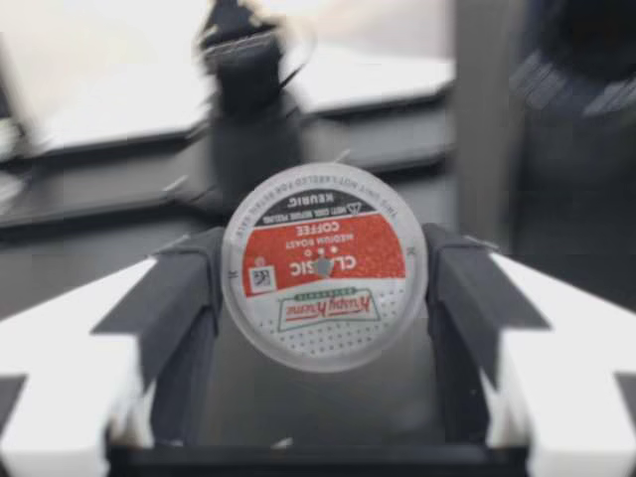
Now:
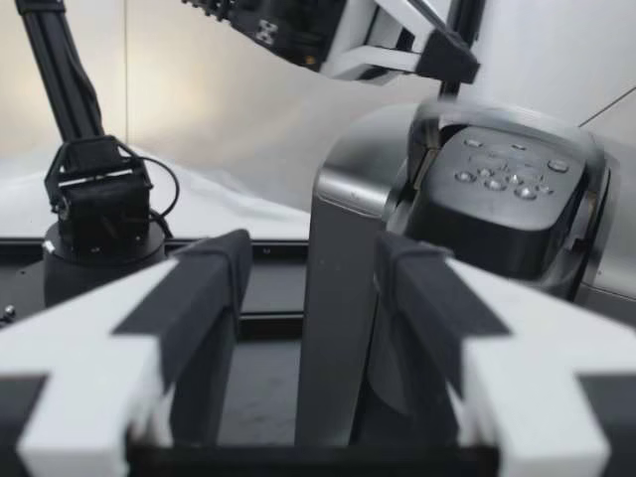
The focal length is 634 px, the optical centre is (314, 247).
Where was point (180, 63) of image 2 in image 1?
out of view
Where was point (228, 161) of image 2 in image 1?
[354, 23]
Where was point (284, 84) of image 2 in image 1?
out of view
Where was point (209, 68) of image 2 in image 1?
out of view
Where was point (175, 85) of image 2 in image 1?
out of view
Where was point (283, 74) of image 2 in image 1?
out of view
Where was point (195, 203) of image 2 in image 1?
[328, 70]
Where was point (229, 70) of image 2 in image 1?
out of view
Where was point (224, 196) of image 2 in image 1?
[355, 59]
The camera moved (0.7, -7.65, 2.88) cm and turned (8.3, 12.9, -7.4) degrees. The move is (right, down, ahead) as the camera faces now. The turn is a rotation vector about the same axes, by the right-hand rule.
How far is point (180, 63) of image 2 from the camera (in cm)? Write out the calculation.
Match in image 1: out of view, so can't triangulate
Depth by eye ≈ 95.7 cm
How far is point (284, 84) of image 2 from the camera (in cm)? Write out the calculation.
Match in image 1: out of view, so can't triangulate
Depth by eye ≈ 95.2 cm
